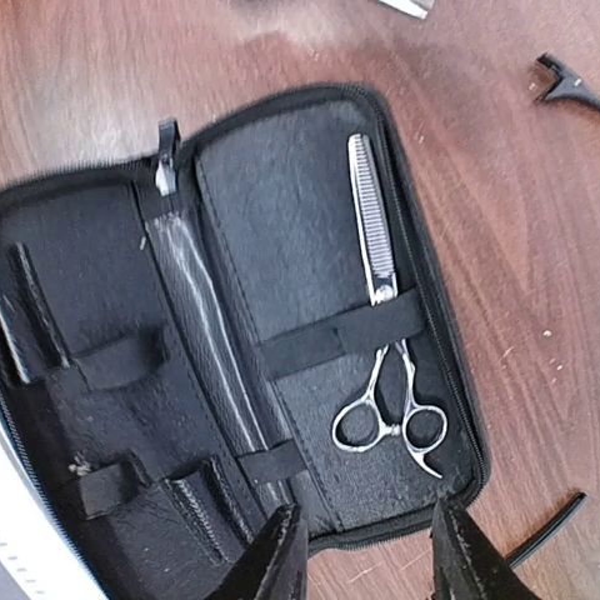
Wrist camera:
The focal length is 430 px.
Input: If we only count the gripper's forward direction, how far is the black case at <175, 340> from the fingertips (centimeters)? Round it. Tell me briefly.
Output: Still 9 cm.
Input: Find the gripper displacement, left-right and up-down in the camera view, that aligns it with the black case. Measure in centimeters. Round it. Tell me briefly.
Output: Roughly 8 cm left and 0 cm up.
Input: Figure out whether the thin black clip at <570, 86> lies left or right of the hand. Tell me briefly.
Output: Right for the thin black clip at <570, 86>.
Input: Looking down the gripper's axis, how far ahead of the tips is the thin black clip at <570, 86> (centimeters)? Round it. Tell me briefly.
Output: The thin black clip at <570, 86> is 15 cm ahead.
Input: How far are you from the scissors? Measure from the fingertips. Measure in centimeters. Round it. Tell me briefly.
Output: Around 13 cm to the scissors.
